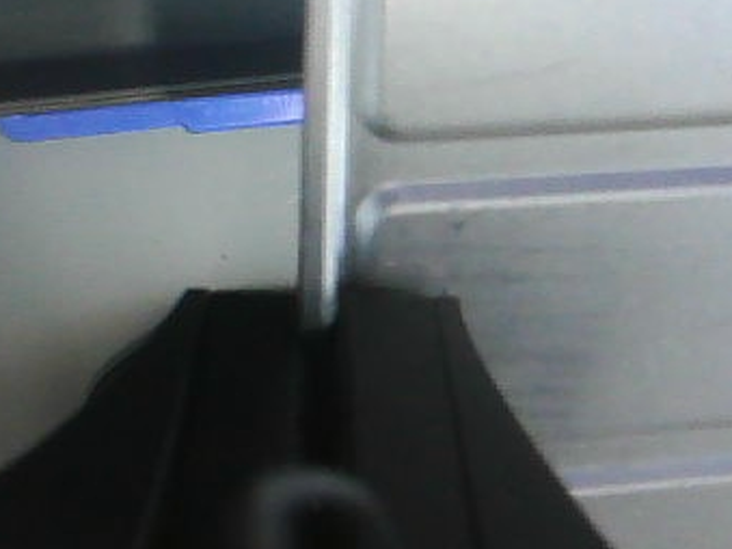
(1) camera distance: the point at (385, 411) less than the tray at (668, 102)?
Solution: yes
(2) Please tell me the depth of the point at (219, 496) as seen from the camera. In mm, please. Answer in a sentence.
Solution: That's 81 millimetres.
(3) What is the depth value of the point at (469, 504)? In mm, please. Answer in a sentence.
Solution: The point at (469, 504) sits about 79 millimetres away.
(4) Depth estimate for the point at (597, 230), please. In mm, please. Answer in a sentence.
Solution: It's roughly 140 millimetres from the lens.
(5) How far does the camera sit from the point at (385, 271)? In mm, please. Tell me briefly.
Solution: Around 125 millimetres.
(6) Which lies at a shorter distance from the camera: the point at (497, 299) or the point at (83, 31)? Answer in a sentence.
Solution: I'd say the point at (497, 299).
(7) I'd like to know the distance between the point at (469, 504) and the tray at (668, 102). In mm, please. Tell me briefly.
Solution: Looks like 73 millimetres.
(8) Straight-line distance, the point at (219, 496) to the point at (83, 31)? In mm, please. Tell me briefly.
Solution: roughly 201 millimetres
